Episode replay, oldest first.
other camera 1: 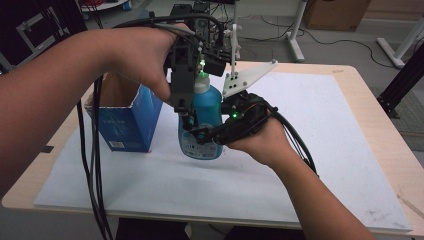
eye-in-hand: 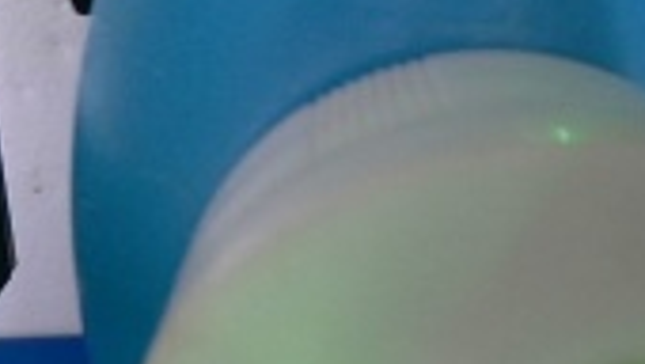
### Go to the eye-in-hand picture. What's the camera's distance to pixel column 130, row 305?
0.078 m

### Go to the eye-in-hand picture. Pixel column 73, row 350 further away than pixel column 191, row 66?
yes

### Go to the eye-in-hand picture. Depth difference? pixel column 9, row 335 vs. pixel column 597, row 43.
0.249 m

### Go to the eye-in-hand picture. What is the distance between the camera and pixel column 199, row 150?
0.081 m

